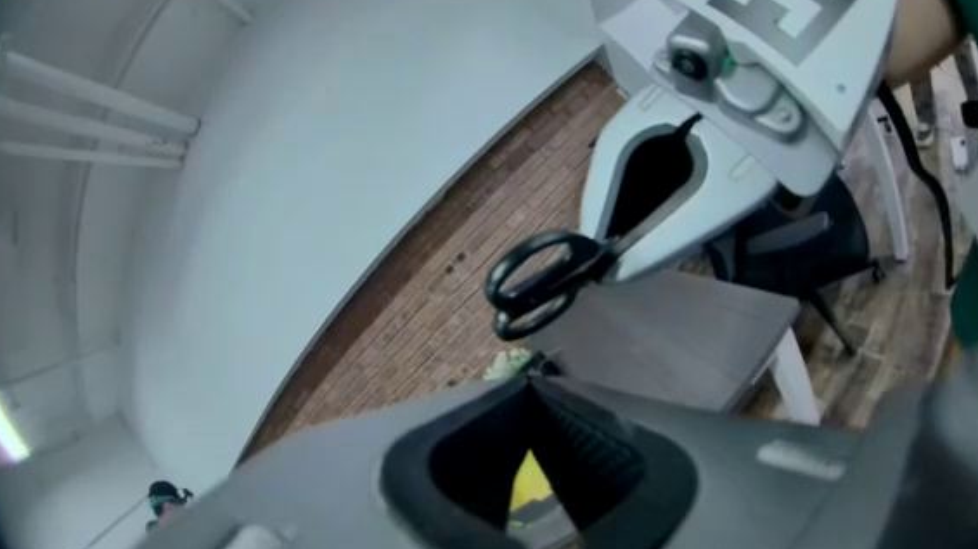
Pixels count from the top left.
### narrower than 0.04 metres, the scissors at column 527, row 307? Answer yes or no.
No

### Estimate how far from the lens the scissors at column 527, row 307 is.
Approx. 12.3 centimetres

